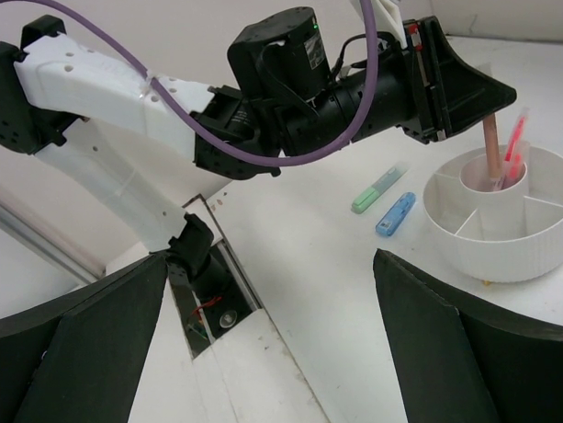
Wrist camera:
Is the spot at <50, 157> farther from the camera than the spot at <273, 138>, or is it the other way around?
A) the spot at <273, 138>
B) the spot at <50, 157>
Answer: B
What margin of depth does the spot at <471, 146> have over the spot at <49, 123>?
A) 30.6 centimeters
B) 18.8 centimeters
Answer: B
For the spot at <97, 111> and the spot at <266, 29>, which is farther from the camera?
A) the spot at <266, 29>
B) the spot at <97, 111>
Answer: B
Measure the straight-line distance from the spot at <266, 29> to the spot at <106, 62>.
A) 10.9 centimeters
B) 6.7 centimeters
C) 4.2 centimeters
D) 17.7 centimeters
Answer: D
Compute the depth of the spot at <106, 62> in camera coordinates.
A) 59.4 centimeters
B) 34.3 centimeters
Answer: B
